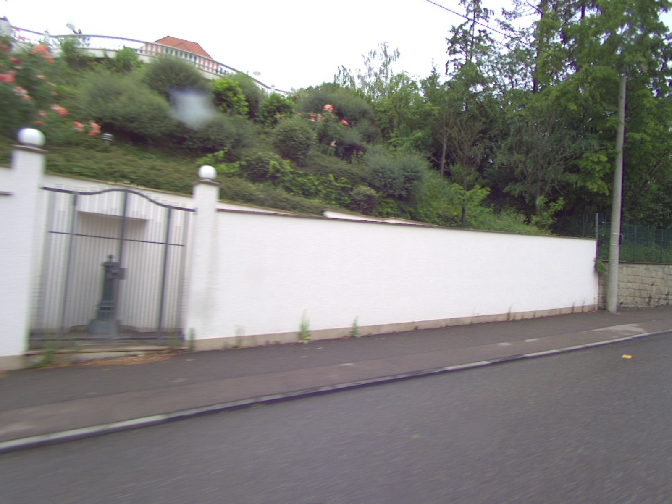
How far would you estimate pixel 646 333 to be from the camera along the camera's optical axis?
31.5 feet

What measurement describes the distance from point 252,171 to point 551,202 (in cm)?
990

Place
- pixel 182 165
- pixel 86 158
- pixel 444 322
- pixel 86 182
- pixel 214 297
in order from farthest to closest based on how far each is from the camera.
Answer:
pixel 444 322, pixel 182 165, pixel 86 158, pixel 214 297, pixel 86 182

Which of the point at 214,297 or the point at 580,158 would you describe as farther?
the point at 580,158

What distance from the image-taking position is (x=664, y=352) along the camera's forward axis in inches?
300

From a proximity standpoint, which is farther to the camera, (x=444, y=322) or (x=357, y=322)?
(x=444, y=322)

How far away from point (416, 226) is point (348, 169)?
456cm

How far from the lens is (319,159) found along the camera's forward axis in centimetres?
1313

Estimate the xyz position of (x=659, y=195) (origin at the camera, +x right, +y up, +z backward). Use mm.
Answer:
(14531, 2465, -19292)

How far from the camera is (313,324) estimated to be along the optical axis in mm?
8016

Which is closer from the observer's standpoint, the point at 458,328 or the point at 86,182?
the point at 86,182

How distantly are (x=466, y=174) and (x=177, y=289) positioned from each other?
13.3 metres

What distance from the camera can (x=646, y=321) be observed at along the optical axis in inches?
434

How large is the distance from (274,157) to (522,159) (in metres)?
9.28

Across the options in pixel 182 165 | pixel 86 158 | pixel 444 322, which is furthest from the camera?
pixel 444 322

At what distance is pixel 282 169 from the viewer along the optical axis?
37.1 ft

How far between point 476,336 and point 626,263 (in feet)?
34.4

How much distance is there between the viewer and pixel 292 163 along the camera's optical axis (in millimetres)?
12493

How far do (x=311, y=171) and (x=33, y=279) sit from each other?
7917 millimetres

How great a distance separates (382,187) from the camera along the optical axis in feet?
44.5

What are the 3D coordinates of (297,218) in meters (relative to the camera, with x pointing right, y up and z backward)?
(-0.73, 0.61, -7.88)

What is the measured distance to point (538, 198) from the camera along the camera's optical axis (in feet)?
45.4

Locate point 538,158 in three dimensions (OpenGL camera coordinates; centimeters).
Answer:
(711, 316, -1490)
